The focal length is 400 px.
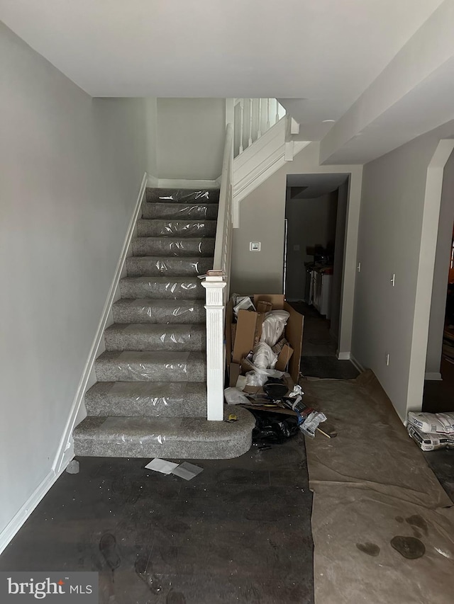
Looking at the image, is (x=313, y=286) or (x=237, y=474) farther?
(x=313, y=286)

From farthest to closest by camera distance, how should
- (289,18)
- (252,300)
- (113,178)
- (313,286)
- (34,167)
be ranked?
(313,286), (252,300), (113,178), (34,167), (289,18)

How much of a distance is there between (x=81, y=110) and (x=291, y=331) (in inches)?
96.1

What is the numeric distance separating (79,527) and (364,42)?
2730mm

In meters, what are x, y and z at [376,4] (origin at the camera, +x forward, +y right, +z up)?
(1.52, 0.57, 1.14)

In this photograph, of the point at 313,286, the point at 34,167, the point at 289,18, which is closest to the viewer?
the point at 289,18

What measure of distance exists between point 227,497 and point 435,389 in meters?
2.52

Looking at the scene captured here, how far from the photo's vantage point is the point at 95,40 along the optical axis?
1.83 meters

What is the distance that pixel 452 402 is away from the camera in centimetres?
349

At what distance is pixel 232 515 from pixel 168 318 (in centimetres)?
170

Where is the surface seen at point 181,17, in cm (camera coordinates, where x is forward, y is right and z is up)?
(161, -19, 116)

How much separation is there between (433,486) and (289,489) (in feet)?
2.82

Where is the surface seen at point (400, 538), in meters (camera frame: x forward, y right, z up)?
(1.97, 0.86, -1.17)

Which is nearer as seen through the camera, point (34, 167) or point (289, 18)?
point (289, 18)

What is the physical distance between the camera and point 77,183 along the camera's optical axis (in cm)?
263

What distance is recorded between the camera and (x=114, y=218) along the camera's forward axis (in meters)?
3.42

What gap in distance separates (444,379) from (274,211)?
2476 mm

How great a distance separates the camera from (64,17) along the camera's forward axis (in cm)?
164

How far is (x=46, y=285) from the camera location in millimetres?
2244

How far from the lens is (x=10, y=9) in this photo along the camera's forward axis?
5.25 ft

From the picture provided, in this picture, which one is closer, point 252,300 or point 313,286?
point 252,300

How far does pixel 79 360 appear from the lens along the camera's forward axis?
8.96ft

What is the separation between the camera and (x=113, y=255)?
3420 mm
